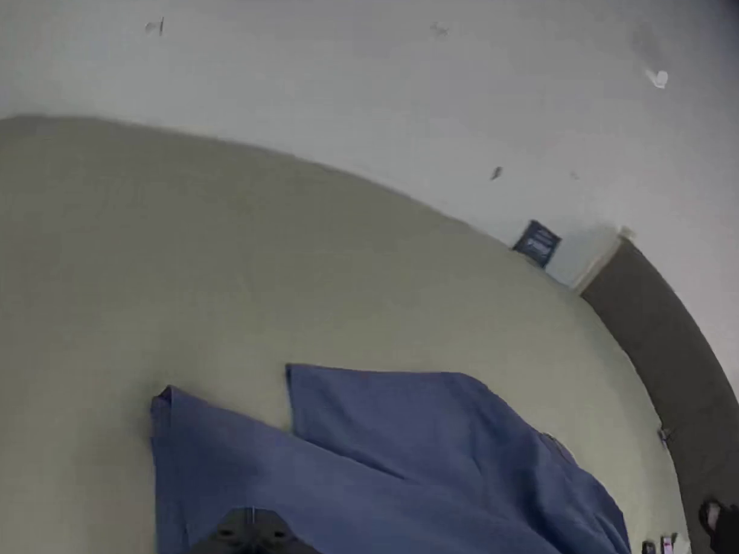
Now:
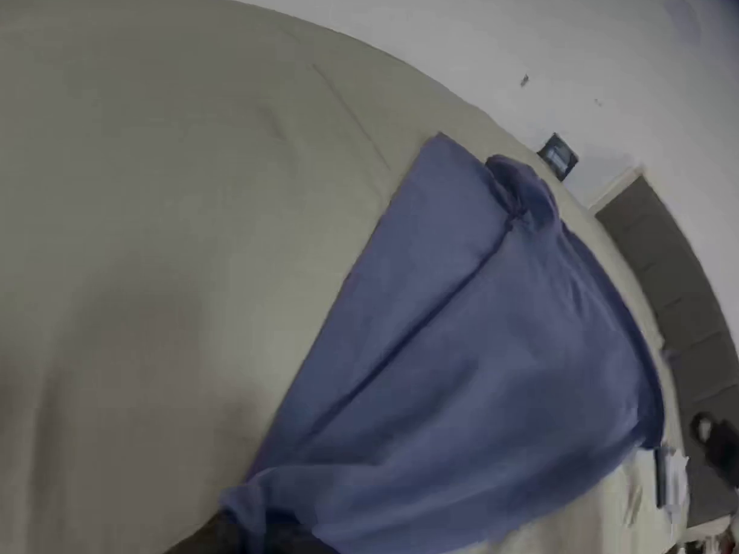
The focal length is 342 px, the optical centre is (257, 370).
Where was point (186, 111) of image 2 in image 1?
[63, 367]
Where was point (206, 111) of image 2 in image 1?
[79, 364]
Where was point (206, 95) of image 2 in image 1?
[86, 336]
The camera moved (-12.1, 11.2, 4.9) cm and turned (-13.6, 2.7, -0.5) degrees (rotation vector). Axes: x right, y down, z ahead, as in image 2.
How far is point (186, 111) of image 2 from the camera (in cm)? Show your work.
Same point in image 1: (63, 367)
Lens distortion: too large to triangulate
Estimated depth ≈ 18.5 cm
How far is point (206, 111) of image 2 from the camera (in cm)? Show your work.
Same point in image 1: (79, 364)
Lens distortion: too large to triangulate
Estimated depth ≈ 19.0 cm
